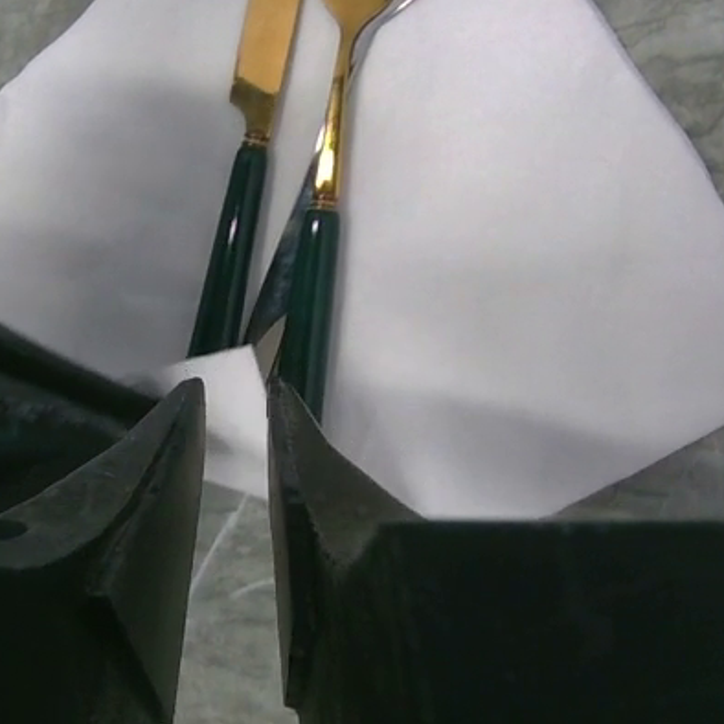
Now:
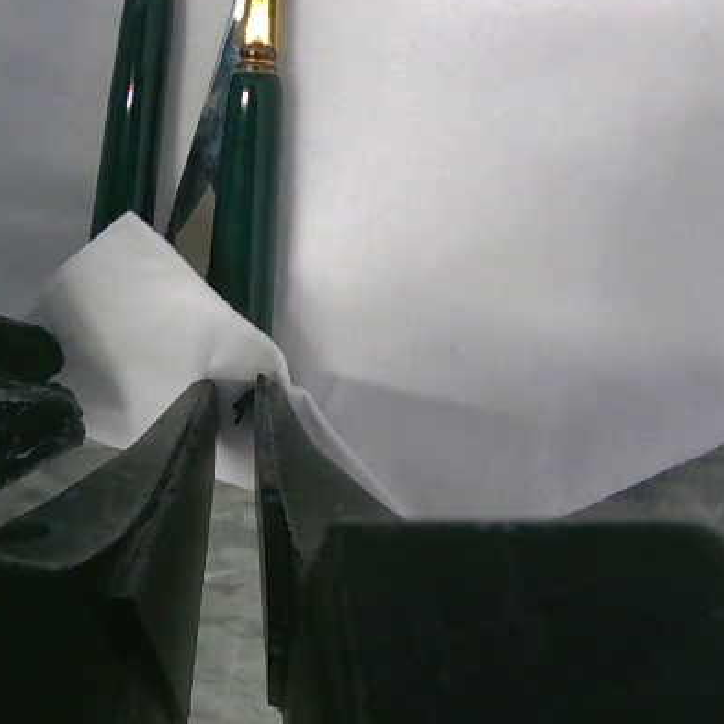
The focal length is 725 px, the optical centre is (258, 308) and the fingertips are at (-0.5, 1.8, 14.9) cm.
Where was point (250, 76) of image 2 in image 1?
[319, 212]
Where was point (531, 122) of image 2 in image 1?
[510, 251]
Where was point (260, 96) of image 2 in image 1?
[324, 225]
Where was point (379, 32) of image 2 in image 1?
[408, 186]
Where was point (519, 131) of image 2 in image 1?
[501, 257]
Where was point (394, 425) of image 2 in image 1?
[411, 463]
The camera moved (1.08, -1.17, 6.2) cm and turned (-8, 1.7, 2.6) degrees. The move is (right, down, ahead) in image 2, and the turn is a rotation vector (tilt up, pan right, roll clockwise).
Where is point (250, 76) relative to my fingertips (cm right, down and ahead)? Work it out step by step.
Match in image 1: (319, 212)
Lens distortion: small
With the camera's turn undone = (319, 212) rotated by (8, -1.7, -2.6) degrees = (292, 104)
Disparity in x = 292 - 250 = 42 px
Pixels from centre = 292 - 258 = 34 px
Depth = (focal length · move right - pixels from centre · move ahead) / disparity = (725 · 1.08 - 34 · 6.2) / 42 = (783 - 210.8) / 42 = 572.2 / 42 = 13.6 cm
Right of the camera = (x - centre x) · depth / focal length = (250 - 258) · 13.6 / 725 = -0.2 cm
Down from the camera = (y - centre y) · depth / focal length = (76 - 308) · 13.6 / 725 = -4.4 cm
Offset = (right, down, depth) - fingertips = (-0.2, -4.4, 13.6) - (-0.5, 1.8, 14.9) = (0.3, -6.2, -1.3) cm
Would the fingertips close on that exact spot? no
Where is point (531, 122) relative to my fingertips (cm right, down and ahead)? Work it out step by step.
Match in image 1: (510, 251)
Lens distortion: small
With the camera's turn undone = (510, 251) rotated by (8, -1.7, -2.6) degrees = (486, 137)
Disparity in x = 486 - 531 = -45 px
Pixels from centre = 486 - 258 = 228 px
Depth = (focal length · move right - pixels from centre · move ahead) / disparity = (725 · 1.08 - 228 · 6.2) / (-45) = (783 - 1413.6) / (-45) = -630.6 / (-45) = 14.0 cm
Right of the camera = (x - centre x) · depth / focal length = (531 - 258) · 14.0 / 725 = 5.3 cm
Down from the camera = (y - centre y) · depth / focal length = (122 - 308) · 14.0 / 725 = -3.6 cm
Offset = (right, down, depth) - fingertips = (5.3, -3.6, 14.0) - (-0.5, 1.8, 14.9) = (5.8, -5.4, -0.9) cm
Would the fingertips close on that exact spot? no
